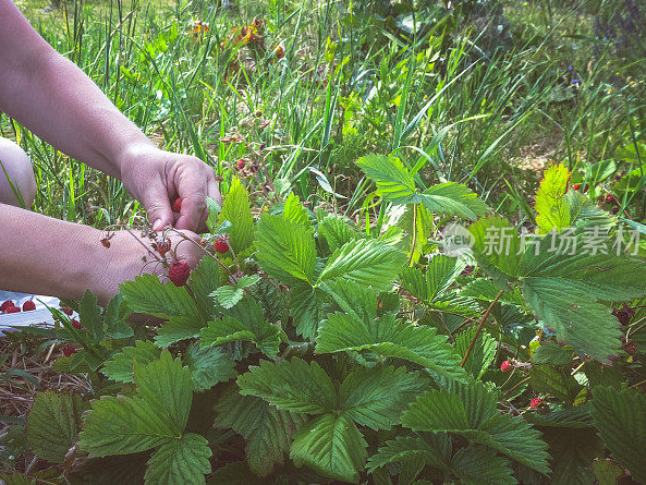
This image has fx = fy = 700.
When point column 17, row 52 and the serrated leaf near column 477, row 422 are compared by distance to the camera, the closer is the serrated leaf near column 477, row 422.
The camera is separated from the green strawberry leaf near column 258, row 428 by 0.498 m.
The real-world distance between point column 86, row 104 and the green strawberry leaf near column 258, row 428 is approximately 0.538 m.
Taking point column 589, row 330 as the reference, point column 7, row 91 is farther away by 0.513 m.
